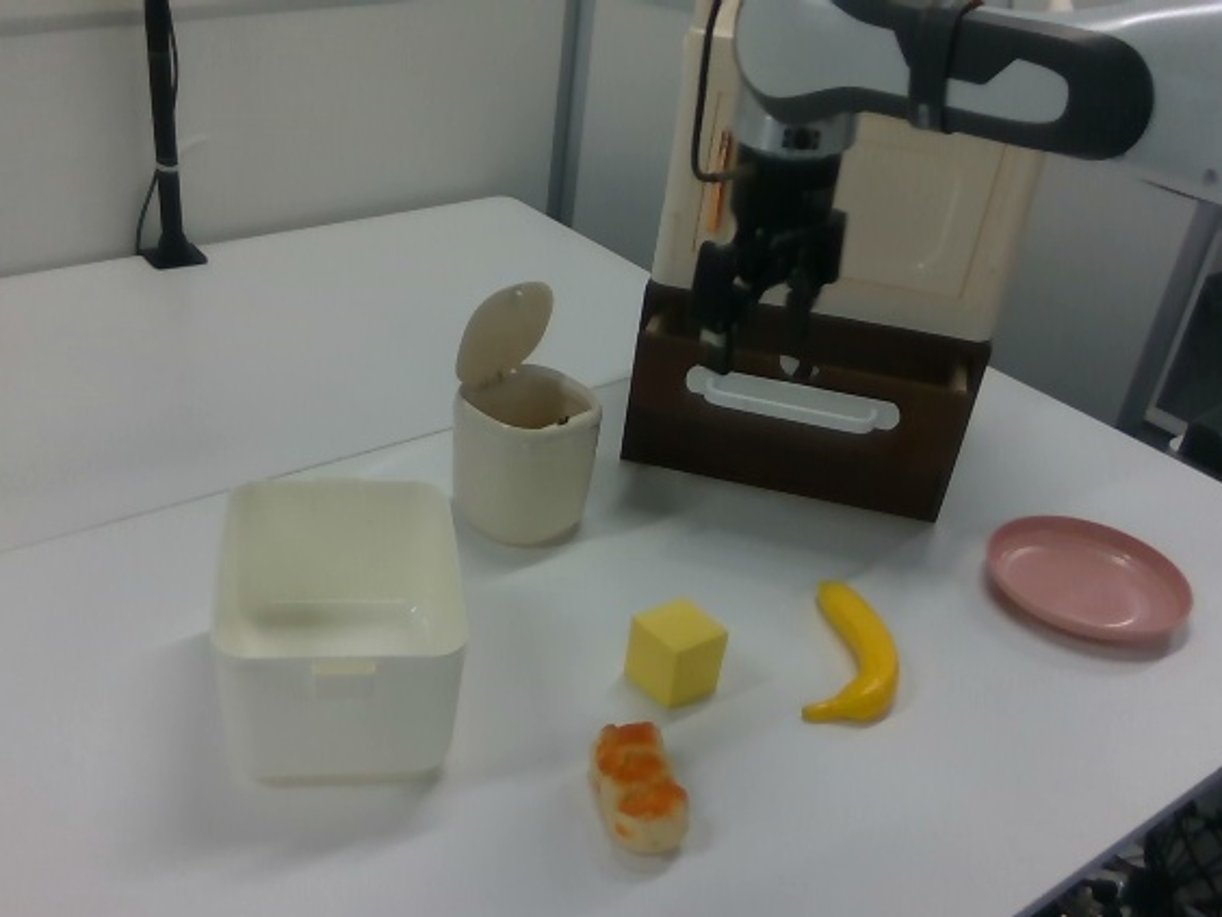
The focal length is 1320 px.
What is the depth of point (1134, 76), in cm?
63.5
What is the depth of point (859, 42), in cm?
72.3
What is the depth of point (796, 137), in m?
0.895
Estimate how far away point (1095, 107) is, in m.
0.647
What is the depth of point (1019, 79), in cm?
66.7
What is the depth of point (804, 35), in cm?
74.0
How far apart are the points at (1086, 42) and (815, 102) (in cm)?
15.8
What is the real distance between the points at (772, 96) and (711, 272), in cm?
18.5
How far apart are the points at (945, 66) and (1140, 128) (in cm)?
10.4
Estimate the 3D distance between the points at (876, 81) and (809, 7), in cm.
5.8
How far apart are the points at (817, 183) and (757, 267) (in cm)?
7.4
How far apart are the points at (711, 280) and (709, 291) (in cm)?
0.8
